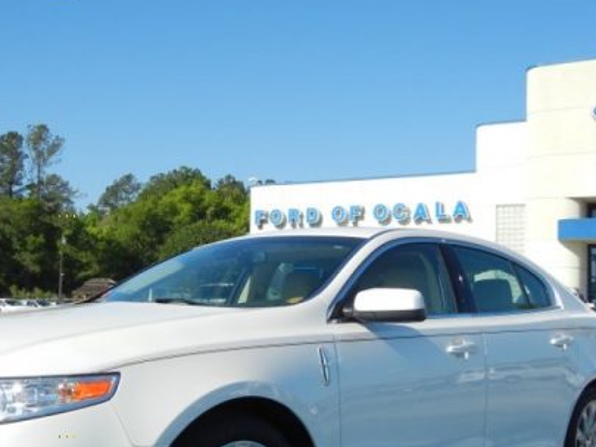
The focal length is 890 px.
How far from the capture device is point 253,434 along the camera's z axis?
330 centimetres

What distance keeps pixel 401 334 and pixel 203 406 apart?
1.23 meters

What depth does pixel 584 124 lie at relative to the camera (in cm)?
3452

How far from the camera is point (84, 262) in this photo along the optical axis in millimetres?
72615

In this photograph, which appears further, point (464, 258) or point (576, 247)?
point (576, 247)

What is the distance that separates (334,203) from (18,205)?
38.4 meters

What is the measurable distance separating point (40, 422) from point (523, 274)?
3408 millimetres

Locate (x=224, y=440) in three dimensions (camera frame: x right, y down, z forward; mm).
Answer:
(-268, 792, 3190)

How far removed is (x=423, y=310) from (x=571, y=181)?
3233 centimetres

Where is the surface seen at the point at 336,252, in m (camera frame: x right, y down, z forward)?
(0.19, 0.14, 4.35)

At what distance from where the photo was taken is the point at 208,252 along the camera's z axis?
4859mm

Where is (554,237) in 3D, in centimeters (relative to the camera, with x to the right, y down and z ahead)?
(978, 56, 3477)

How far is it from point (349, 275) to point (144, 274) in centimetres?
131

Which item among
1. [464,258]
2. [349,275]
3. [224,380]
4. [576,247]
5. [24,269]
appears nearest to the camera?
[224,380]

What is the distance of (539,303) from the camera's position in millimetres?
5361

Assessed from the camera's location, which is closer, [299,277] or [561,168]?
[299,277]

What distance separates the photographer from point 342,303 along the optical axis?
156 inches

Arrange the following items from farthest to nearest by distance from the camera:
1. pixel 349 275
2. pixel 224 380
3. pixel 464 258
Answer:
pixel 464 258
pixel 349 275
pixel 224 380

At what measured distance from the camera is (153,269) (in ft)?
16.0

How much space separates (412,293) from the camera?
3846mm

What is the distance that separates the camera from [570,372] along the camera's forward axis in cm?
515

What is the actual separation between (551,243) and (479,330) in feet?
103

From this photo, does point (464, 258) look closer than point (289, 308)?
No
